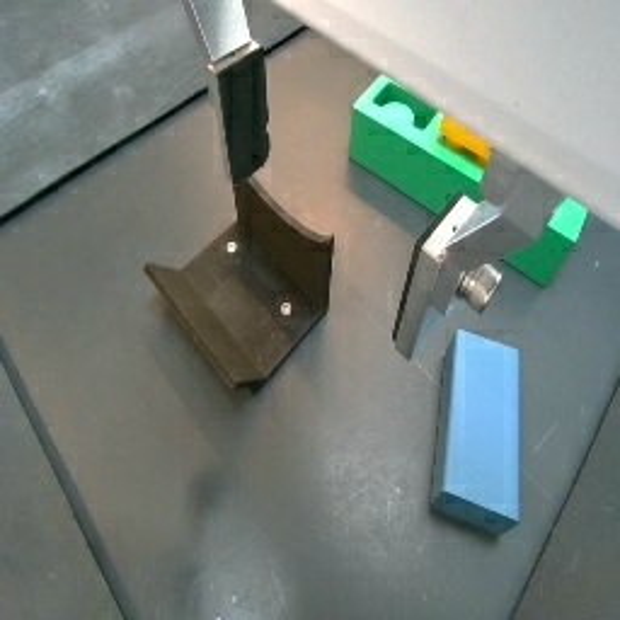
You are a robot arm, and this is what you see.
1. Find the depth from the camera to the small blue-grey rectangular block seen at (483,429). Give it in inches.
10.4 in from the camera.
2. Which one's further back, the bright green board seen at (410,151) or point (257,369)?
Looks like the bright green board seen at (410,151).
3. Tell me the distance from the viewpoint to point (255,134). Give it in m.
Close to 0.165 m.
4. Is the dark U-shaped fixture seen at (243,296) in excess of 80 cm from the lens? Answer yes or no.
no
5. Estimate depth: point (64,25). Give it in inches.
Approximately 16.0 in.
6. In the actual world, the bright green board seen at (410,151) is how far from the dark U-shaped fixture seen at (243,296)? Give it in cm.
Roughly 20.0 cm.
